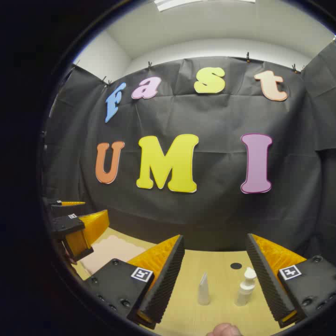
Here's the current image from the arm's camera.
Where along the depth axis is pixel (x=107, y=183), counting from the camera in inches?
approx. 39.8 inches

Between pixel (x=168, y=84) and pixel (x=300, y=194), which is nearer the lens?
pixel (x=300, y=194)

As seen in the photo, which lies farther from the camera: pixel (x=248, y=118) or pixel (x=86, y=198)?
pixel (x=86, y=198)

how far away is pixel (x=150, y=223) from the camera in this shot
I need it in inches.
approx. 33.0 inches

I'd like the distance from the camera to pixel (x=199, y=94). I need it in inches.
approx. 33.3 inches

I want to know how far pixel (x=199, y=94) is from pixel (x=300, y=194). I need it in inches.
approx. 35.2 inches

